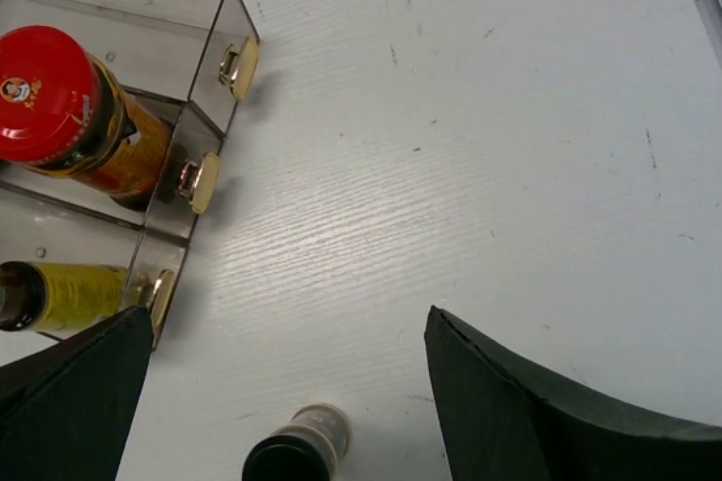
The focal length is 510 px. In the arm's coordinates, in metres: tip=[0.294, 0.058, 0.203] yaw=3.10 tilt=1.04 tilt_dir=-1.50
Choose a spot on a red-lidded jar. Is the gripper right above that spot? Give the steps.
Red-lidded jar: at (49, 109)
Where the gripper would land: (355, 331)
Error right in the image ≈ -0.123 m
Error up in the image ≈ 0.096 m
Image right, in the arm's axes = (cos(yaw), sin(yaw)) = (cos(3.10), sin(3.10)) = (-0.999, 0.042)
Image up, in the arm's axes = (-sin(yaw), cos(yaw)) = (-0.042, -0.999)
Move = error right × image right + error up × image up = -0.123 × (-0.999, 0.042) + 0.096 × (-0.042, -0.999) = (0.119, -0.101) m
Target = tip + move = (0.294, 0.058) + (0.119, -0.101) = (0.413, -0.043) m
Distance to move = √(0.119² + (-0.101)²) = 0.156 m
Lined up (within 0.02 m)? 0.156 ≥ 0.02, so no
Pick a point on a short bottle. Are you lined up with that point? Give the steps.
Short bottle: at (13, 296)
Where the gripper would land: (355, 331)
Error right in the image ≈ -0.152 m
Error up in the image ≈ 0.014 m
Image right, in the arm's axes = (cos(yaw), sin(yaw)) = (cos(3.10), sin(3.10)) = (-0.999, 0.042)
Image up, in the arm's axes = (-sin(yaw), cos(yaw)) = (-0.042, -0.999)
Move = error right × image right + error up × image up = -0.152 × (-0.999, 0.042) + 0.014 × (-0.042, -0.999) = (0.151, -0.020) m
Target = tip + move = (0.294, 0.058) + (0.151, -0.020) = (0.445, 0.038) m
Distance to move = √(0.151² + (-0.020)²) = 0.152 m
Lined up (within 0.02 m)? 0.152 ≥ 0.02, so no
